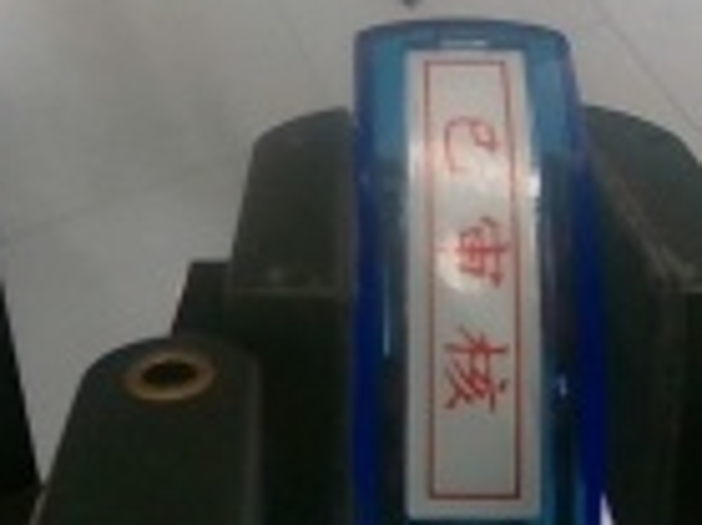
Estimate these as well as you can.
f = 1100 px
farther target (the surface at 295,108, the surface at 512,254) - The surface at 295,108
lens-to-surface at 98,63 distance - 36.0 centimetres
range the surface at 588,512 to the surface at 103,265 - 24.2 centimetres
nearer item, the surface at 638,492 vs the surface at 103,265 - The surface at 638,492
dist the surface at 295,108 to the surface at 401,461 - 25.7 centimetres
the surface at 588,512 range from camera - 9.1 centimetres
